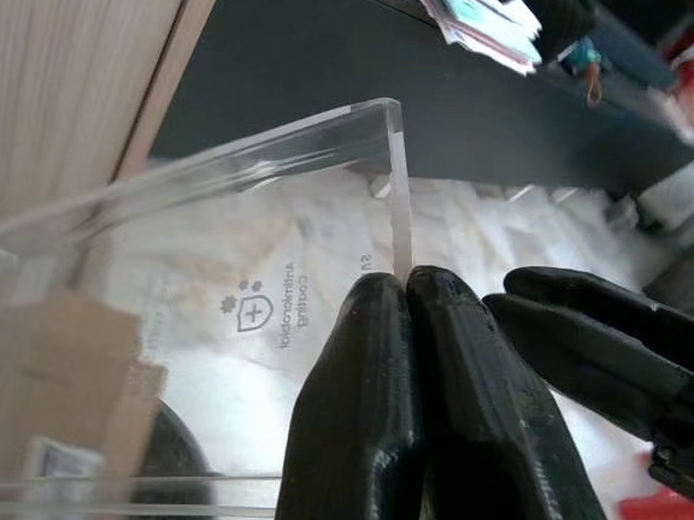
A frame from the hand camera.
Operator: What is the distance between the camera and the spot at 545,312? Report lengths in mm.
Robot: ~171 millimeters
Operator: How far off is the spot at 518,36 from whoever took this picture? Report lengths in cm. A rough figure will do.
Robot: ~70 centimeters
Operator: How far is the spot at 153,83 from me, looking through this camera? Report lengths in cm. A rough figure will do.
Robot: ~34 centimeters
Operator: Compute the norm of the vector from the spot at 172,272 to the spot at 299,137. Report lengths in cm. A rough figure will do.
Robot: ~7 centimeters
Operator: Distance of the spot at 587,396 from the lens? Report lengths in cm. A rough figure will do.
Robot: ~17 centimeters
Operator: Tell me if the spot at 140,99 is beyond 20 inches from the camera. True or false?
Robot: false
